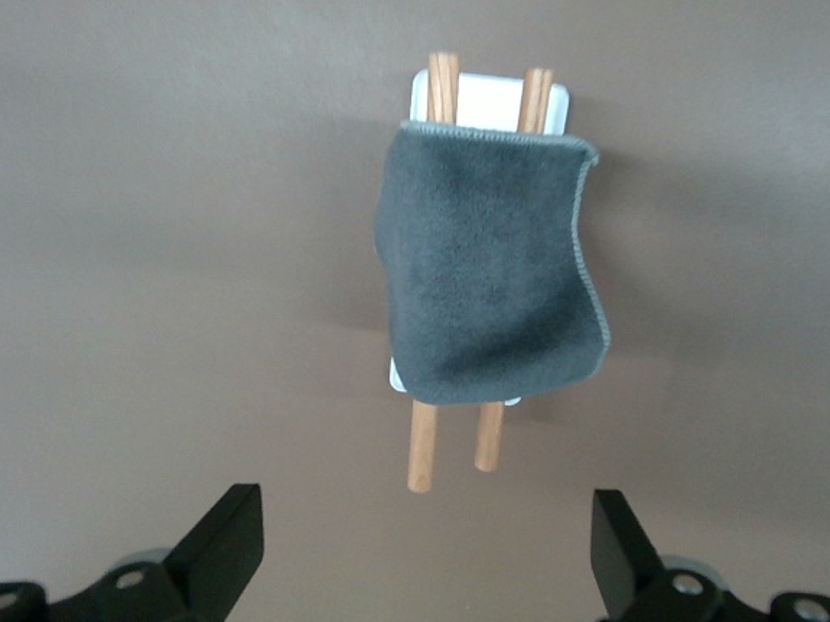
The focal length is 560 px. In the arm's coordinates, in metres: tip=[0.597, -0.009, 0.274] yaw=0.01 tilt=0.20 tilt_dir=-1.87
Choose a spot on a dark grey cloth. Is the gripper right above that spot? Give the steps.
Dark grey cloth: at (495, 313)
Where the gripper would land: (460, 347)
Error right in the image ≈ 0.019 m
Error up in the image ≈ 0.015 m
Image right, in the arm's axes = (cos(yaw), sin(yaw)) = (cos(0.01), sin(0.01)) = (1.000, 0.010)
Image up, in the arm's axes = (-sin(yaw), cos(yaw)) = (-0.010, 1.000)
Move = error right * image right + error up * image up = 0.019 * (1.000, 0.010) + 0.015 * (-0.010, 1.000) = (0.019, 0.015) m
New position = tip + move = (0.597, -0.009) + (0.019, 0.015) = (0.616, 0.006) m
Distance to move = sqrt(0.019^2 + 0.015^2) = 0.024 m
Lined up (within 0.02 m)? 0.024 >= 0.02, so no
